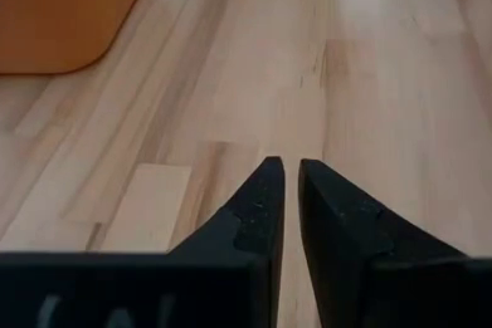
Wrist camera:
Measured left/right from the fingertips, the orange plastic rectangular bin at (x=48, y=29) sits 0.189 m left.
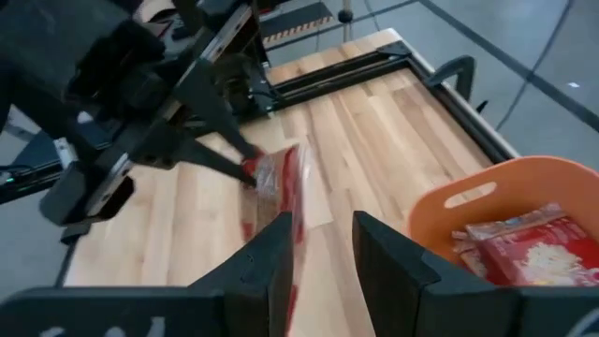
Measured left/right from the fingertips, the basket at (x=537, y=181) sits 0.244 m right.
